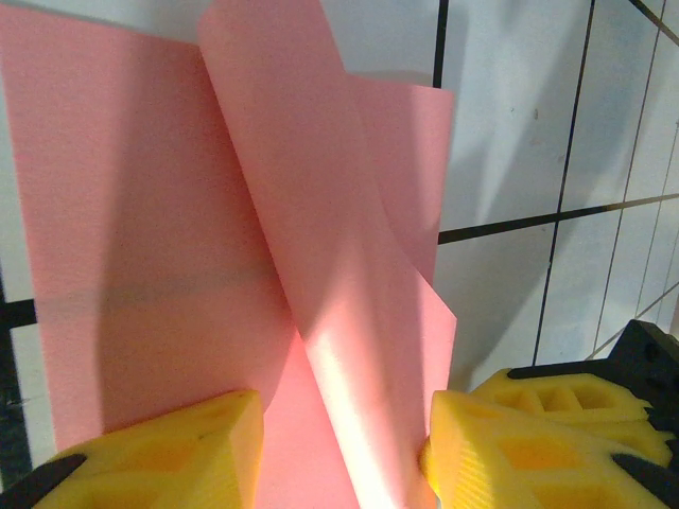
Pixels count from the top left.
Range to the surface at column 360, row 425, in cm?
around 10.0 centimetres

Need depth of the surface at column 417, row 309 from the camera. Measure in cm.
around 11.6 centimetres

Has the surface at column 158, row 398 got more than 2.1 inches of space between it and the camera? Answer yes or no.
yes

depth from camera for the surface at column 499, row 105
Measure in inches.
around 5.4 inches

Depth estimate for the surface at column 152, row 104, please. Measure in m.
around 0.067 metres

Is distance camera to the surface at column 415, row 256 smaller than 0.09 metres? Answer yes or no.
no

